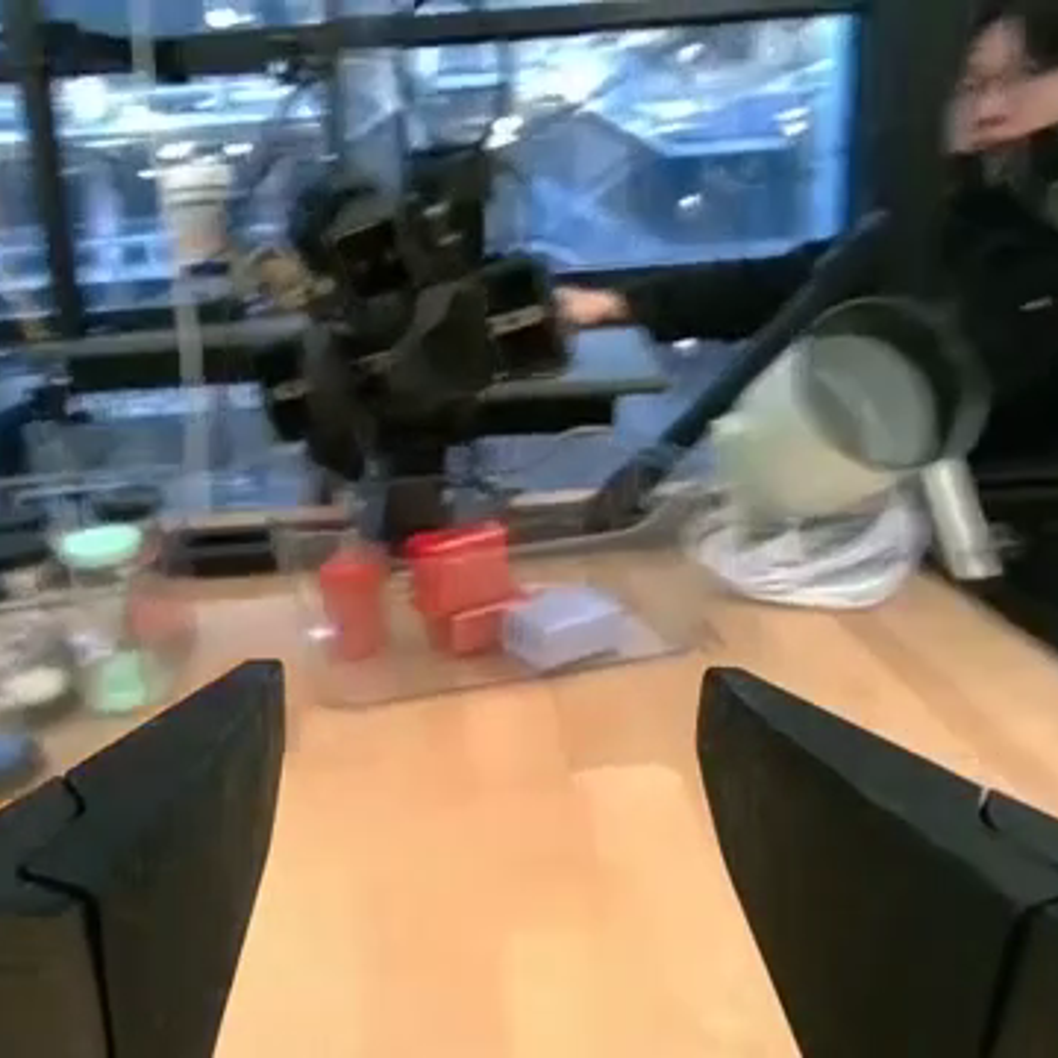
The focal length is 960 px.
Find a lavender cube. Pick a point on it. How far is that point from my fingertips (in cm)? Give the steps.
Where the fingertips would meet: at (488, 705), depth ≈ 11.0 cm
Lavender cube: at (562, 627), depth ≈ 56.6 cm
Ahead = object depth - fingertip depth = 56.6 - 11.0 = 45.6 cm
Right of the fingertips ≈ 8.7 cm
Down from the fingertips ≈ 3.3 cm
Total distance = √(ahead² + right² + down²) = √(45.6² + 8.7² + 3.3²) = 46.5 cm
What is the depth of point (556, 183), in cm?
333.1
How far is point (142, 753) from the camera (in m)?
0.080
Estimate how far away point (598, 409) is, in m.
1.071
